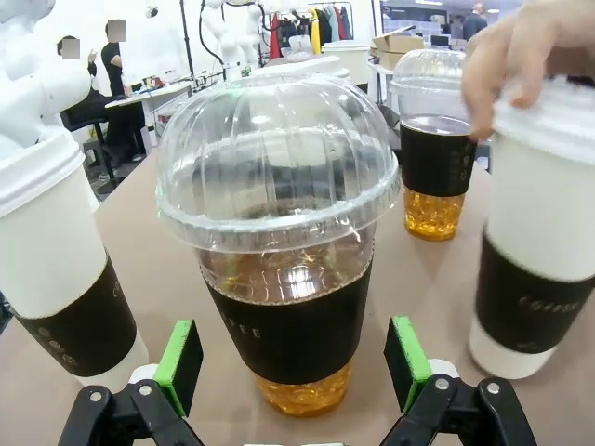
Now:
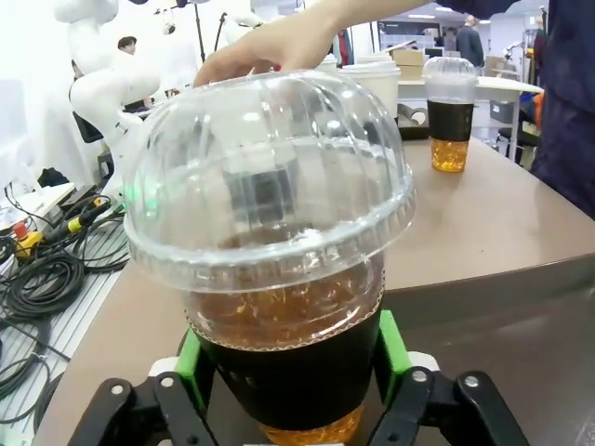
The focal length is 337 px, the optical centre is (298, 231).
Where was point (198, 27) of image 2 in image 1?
[182, 10]
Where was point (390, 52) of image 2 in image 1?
[386, 38]
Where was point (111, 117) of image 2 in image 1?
[27, 134]
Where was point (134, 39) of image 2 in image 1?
[122, 21]
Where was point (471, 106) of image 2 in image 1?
[473, 138]
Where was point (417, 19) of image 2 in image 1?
[424, 5]
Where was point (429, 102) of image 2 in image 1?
[404, 129]
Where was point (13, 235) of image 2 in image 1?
out of view
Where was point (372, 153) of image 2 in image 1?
moved
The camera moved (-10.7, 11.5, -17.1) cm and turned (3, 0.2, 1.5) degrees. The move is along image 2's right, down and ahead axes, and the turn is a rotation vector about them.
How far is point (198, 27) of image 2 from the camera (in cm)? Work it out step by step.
In image 1: (182, 10)
Lens distortion: too large to triangulate
Depth ≈ 226.3 cm
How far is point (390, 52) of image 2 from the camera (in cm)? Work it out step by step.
In image 1: (386, 38)
Lens distortion: too large to triangulate
Depth ≈ 163.2 cm
